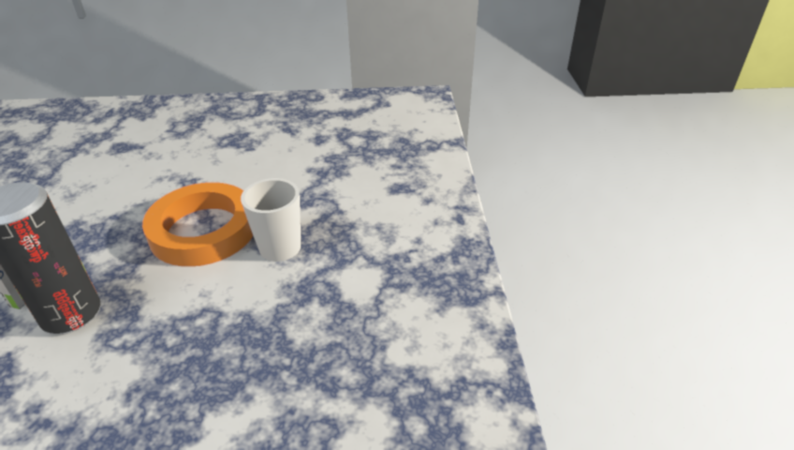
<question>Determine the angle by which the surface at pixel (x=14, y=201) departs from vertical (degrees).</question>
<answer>90</answer>
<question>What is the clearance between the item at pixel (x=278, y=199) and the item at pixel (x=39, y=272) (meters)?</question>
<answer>0.146</answer>
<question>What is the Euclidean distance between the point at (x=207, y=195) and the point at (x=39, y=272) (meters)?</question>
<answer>0.204</answer>
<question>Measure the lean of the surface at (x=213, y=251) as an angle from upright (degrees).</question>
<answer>0</answer>
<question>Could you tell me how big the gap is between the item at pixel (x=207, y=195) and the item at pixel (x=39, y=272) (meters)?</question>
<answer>0.067</answer>
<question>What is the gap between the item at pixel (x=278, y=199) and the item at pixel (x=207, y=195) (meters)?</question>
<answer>0.012</answer>
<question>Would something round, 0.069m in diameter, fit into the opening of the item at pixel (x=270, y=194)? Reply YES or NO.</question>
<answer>NO</answer>
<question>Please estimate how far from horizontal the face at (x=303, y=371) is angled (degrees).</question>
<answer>0</answer>
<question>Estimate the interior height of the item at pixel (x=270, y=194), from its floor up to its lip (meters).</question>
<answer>0.066</answer>
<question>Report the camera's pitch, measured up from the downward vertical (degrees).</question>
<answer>50</answer>
